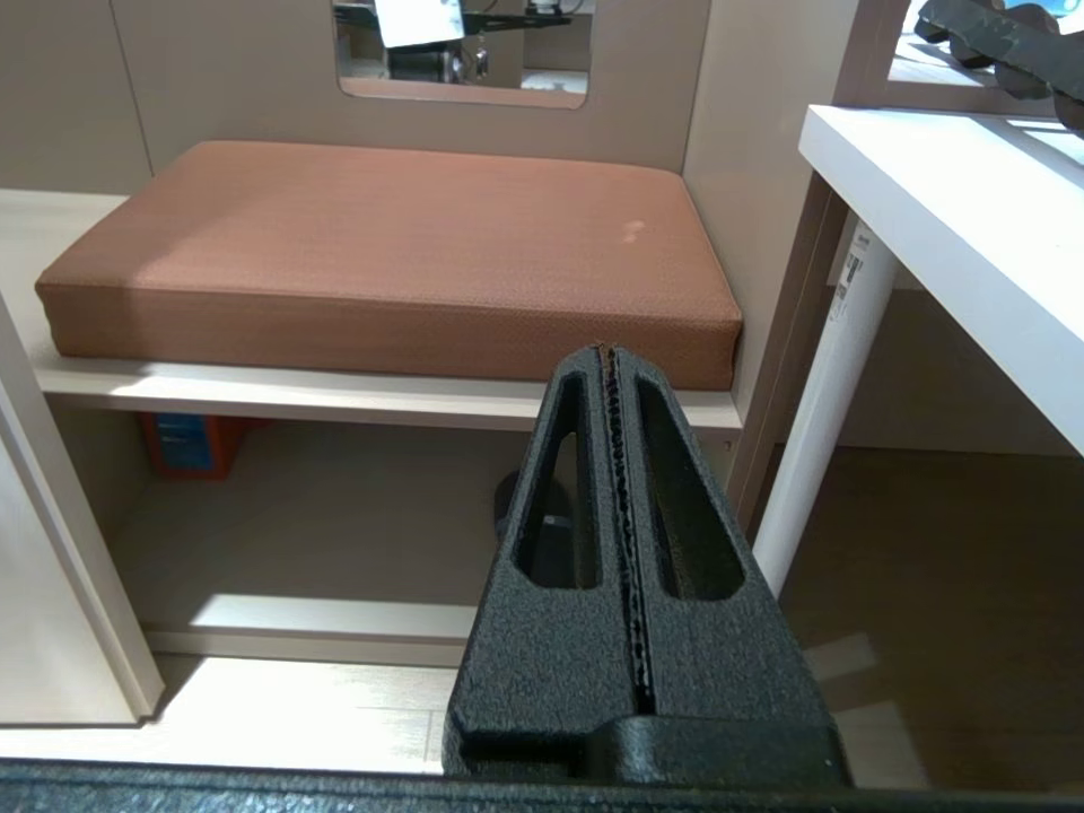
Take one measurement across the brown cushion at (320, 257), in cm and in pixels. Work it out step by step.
Real span: about 65.5 cm
Opposite edges: (73, 243), (726, 280)
Apparent span = sqrt((726 - 73)^2 + (280 - 243)^2) = 654 px
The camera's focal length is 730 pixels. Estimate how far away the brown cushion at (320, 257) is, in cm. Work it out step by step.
Depth = focal length * real span / apparent span = 730 * 65.5 / 654 = 73.1 cm
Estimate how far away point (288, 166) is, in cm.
94.4
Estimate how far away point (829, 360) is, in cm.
56.3
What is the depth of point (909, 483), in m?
1.24
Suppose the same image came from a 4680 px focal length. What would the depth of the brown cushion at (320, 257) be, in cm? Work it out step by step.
Depth = focal length * real span / apparent span = 4680 * 65.5 / 654 = 468.7 cm
